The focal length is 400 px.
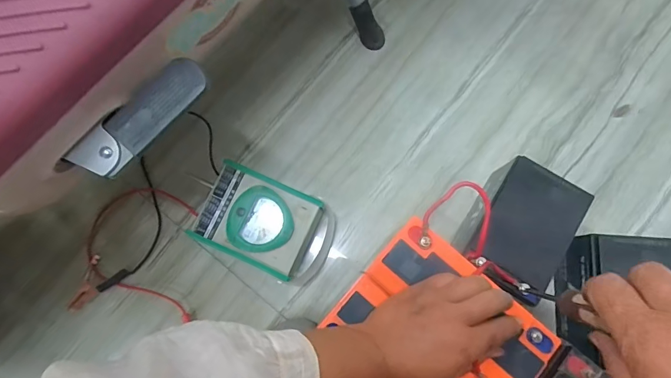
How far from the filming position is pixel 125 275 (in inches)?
22.81

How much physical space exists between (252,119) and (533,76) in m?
0.444

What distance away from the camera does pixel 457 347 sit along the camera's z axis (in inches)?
12.66

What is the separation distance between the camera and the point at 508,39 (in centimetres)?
62.9

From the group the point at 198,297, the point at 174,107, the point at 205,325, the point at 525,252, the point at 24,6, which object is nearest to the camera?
the point at 24,6

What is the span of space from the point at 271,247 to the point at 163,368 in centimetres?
29.3

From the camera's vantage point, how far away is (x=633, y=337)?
22.0 centimetres

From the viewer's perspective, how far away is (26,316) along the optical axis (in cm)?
59.3

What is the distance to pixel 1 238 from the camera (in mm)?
587

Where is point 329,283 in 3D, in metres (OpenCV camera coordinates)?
(-0.008, 0.135, 0.565)

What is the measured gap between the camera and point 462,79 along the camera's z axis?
24.38 inches

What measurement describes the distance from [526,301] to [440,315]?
186 mm

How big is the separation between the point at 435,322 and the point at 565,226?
0.820ft

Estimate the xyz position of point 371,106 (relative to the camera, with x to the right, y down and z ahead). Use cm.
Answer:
(5.6, -12.9, 61.7)

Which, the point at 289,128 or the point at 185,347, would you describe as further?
the point at 289,128

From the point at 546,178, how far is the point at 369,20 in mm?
350

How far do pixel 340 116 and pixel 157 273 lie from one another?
0.360 metres

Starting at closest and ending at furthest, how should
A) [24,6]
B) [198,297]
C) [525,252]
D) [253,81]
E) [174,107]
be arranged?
1. [24,6]
2. [174,107]
3. [525,252]
4. [198,297]
5. [253,81]

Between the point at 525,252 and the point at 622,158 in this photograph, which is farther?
the point at 622,158

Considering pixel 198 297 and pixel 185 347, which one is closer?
pixel 185 347

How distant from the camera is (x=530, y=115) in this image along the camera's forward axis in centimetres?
60.6

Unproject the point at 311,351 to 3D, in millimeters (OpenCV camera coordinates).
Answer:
(-18, 123, 298)

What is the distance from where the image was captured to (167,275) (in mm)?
583
